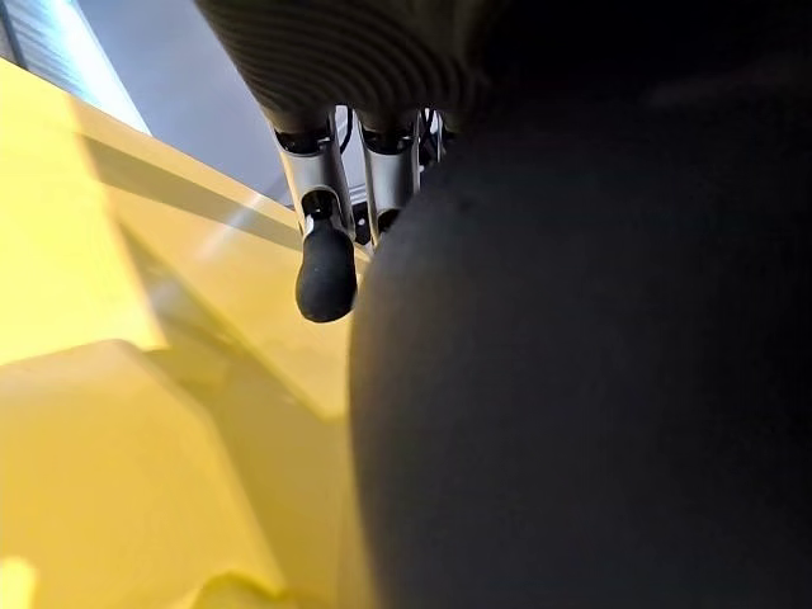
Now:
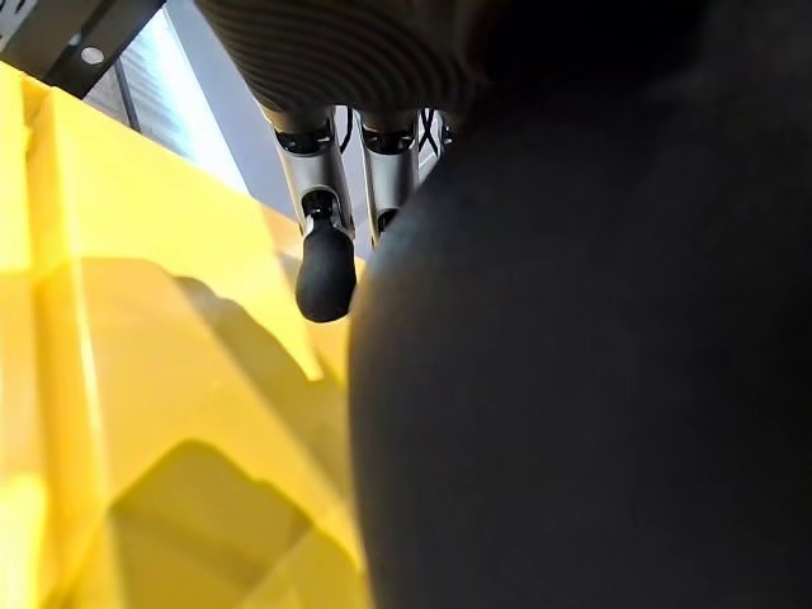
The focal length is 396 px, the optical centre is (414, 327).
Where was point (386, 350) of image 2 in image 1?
on the gripper
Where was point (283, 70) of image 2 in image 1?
on the gripper
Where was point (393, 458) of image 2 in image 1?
on the gripper
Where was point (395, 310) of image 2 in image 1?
on the gripper
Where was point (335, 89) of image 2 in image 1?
on the gripper
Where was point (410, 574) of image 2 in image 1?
on the gripper
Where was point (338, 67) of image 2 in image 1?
on the gripper
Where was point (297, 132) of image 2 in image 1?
on the gripper
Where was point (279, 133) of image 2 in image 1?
on the gripper
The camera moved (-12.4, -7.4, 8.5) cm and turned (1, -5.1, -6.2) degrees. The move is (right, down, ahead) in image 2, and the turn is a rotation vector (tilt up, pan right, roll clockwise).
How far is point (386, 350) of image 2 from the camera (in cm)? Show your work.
Match in image 1: it moves with the camera, so can't triangulate
Depth by eye: about 6.5 cm
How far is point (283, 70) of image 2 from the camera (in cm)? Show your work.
Match in image 1: it moves with the camera, so can't triangulate
Depth by eye: about 7.1 cm
